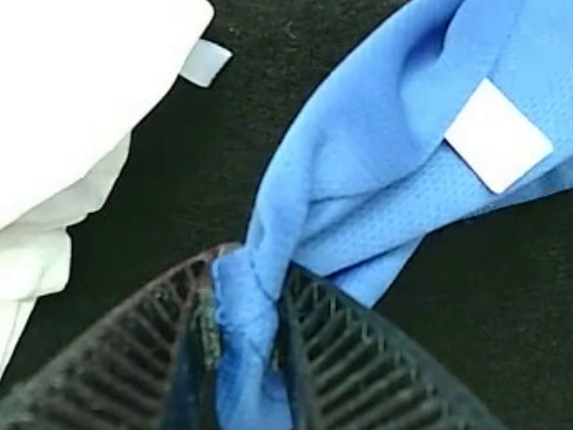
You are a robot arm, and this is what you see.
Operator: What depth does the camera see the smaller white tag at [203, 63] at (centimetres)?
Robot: ~22.2 centimetres
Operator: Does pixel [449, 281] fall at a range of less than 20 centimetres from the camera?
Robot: No
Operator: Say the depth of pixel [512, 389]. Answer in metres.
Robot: ~0.274 metres
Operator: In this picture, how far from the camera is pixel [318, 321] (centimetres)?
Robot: ~11.8 centimetres
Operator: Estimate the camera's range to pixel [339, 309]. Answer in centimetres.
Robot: ~12.0 centimetres
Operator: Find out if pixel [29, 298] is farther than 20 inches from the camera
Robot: No
